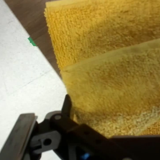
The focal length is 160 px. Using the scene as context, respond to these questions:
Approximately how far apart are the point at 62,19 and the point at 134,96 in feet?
0.294

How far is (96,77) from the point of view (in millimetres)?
139

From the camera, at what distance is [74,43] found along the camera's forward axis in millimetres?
143

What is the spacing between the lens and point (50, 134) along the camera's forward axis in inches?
4.15

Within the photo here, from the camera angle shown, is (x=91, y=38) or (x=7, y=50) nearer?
(x=91, y=38)

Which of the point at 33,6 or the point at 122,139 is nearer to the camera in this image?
the point at 122,139

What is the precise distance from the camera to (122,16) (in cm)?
13.2

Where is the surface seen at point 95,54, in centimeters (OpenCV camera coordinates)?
(1.4, -2.3, 14.2)

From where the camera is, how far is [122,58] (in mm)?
135

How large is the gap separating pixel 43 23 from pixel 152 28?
9.9cm

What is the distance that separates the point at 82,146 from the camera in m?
0.085

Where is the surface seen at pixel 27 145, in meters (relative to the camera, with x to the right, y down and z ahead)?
(-0.028, 0.035, 0.090)

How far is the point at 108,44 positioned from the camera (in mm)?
140

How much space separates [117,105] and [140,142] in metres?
0.049

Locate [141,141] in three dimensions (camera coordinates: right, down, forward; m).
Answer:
(0.034, 0.034, 0.088)

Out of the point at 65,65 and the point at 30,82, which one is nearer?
the point at 65,65

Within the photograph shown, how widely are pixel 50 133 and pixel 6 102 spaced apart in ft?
3.501

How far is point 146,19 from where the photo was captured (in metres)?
0.131

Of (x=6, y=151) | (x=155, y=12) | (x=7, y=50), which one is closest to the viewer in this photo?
(x=6, y=151)

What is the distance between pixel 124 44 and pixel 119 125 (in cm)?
6.9

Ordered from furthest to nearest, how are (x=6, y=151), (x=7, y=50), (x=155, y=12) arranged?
(x=7, y=50), (x=155, y=12), (x=6, y=151)

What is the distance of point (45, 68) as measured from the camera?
35.28 inches

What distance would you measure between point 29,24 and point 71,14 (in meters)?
0.046
